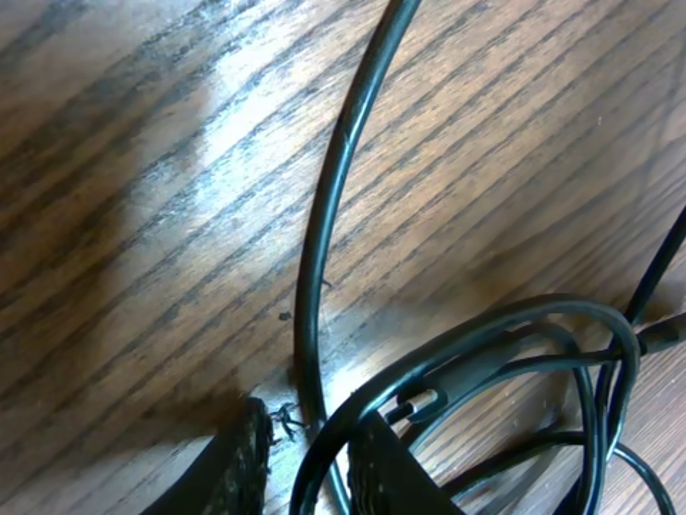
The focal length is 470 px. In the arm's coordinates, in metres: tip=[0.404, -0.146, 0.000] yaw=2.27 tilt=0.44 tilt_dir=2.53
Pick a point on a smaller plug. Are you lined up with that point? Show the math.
Smaller plug: pixel (682, 328)
Spot straight below the gripper: (293, 400)
Offset right in the picture ≈ 0.142 m
Offset up in the picture ≈ -0.011 m (measured in the arm's xy plane; from this camera angle, the point appears above the landing spot)
Picture right, in the arm's axes = (cos(yaw), sin(yaw)) = (cos(2.27), sin(2.27)) = (-0.644, 0.765)
Picture up, in the arm's axes = (-sin(yaw), cos(yaw)) = (-0.765, -0.644)
Move = offset right × picture right + offset up × picture up = 0.142 × (-0.644, 0.765) + (-0.011) × (-0.765, -0.644) = (-0.083, 0.116) m
New position = tip + move = (0.404, -0.146) + (-0.083, 0.116) = (0.321, -0.030) m
Length of the move = √((-0.083)² + 0.116²) = 0.143 m
Lined up (within 0.02 m)? 0.143 ≥ 0.02, so no
